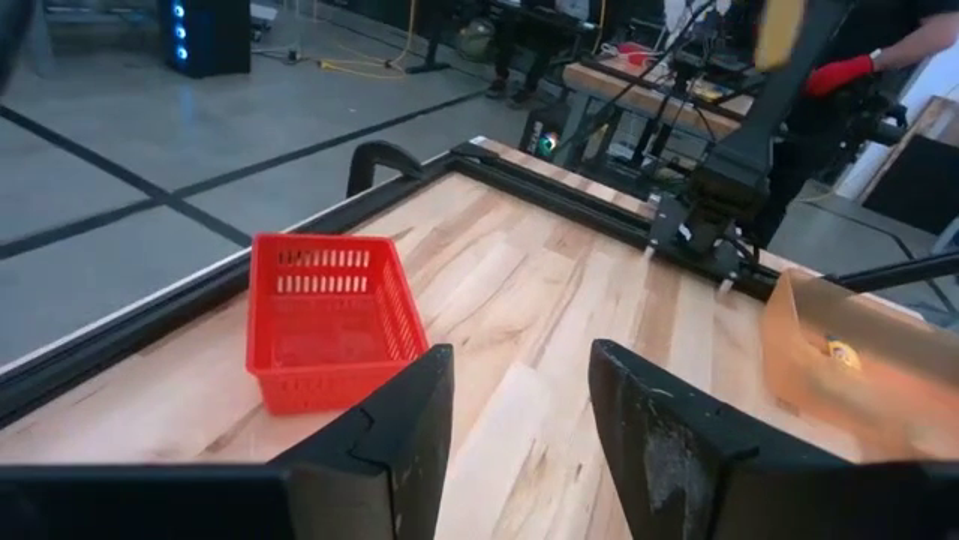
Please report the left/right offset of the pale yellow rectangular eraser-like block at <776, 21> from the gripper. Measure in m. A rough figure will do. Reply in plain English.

Relative to the jaws, the side-to-side position of the pale yellow rectangular eraser-like block at <776, 21> is 0.11 m to the right.

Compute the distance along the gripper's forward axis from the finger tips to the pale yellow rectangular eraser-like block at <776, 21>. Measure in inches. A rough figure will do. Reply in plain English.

To be level with the pale yellow rectangular eraser-like block at <776, 21>, the gripper must still advance 5 in.

